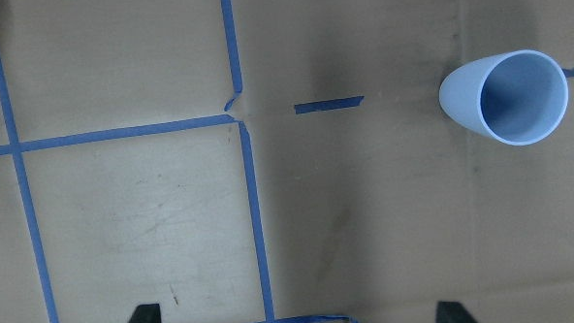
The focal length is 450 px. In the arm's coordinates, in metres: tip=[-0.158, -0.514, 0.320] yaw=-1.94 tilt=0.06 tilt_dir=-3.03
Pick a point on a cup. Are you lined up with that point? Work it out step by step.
Cup: pixel (508, 96)
Spot straight below the gripper: (269, 152)
Gap right in the image: about 0.237 m
Gap up in the image: about 0.059 m
Image right, in the arm's axes = (cos(yaw), sin(yaw)) = (cos(-1.94), sin(-1.94)) = (-0.361, -0.933)
Image up, in the arm's axes = (-sin(yaw), cos(yaw)) = (0.933, -0.361)
Move = gap right * image right + gap up * image up = 0.237 * (-0.361, -0.933) + 0.059 * (0.933, -0.361) = (-0.031, -0.242) m
New position = tip + move = (-0.158, -0.514) + (-0.031, -0.242) = (-0.189, -0.756) m
Distance to move = sqrt((-0.031)^2 + (-0.242)^2) = 0.244 m
Lined up (within 0.02 m)? 0.244 >= 0.02, so no
